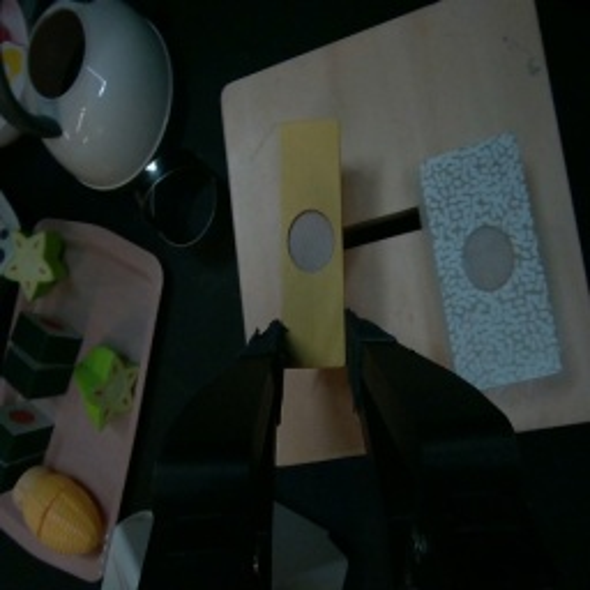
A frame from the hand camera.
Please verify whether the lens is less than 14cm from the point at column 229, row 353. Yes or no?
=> No
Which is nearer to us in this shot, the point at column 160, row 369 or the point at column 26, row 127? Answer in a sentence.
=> The point at column 160, row 369 and the point at column 26, row 127 differ in depth, and the closer of them is the point at column 26, row 127.
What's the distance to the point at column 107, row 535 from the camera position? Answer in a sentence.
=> The point at column 107, row 535 is at a depth of 29cm.
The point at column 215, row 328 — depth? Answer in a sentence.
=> From the viewpoint of this photo, the point at column 215, row 328 is 29cm away.
